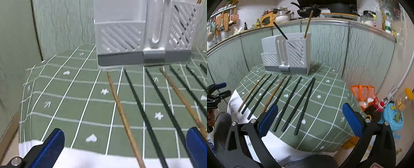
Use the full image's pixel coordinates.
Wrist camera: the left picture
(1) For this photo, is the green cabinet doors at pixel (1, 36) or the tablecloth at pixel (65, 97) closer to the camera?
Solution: tablecloth
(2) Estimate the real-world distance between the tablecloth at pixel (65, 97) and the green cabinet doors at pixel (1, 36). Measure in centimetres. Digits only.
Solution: 59.4
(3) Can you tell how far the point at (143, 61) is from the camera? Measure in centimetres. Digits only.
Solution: 33.6
